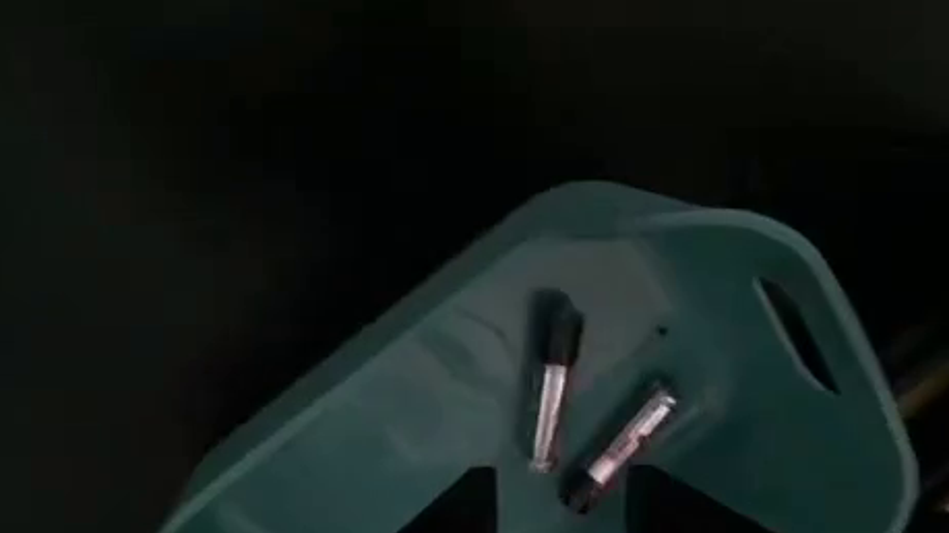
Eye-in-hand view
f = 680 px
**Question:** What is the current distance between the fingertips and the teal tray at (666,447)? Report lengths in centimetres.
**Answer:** 7.2 centimetres

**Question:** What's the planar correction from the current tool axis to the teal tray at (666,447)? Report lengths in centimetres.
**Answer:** 3.2 centimetres to the right; 2.4 centimetres down

